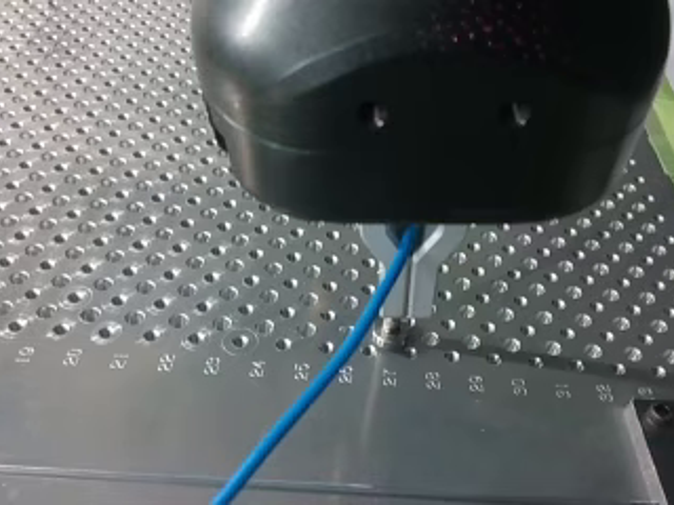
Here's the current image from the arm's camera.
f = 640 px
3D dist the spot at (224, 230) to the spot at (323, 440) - 6 in
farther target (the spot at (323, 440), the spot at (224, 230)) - the spot at (224, 230)
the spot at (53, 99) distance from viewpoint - 17 in
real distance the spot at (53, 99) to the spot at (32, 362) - 9 in
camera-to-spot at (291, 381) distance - 11 in
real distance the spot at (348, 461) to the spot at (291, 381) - 2 in
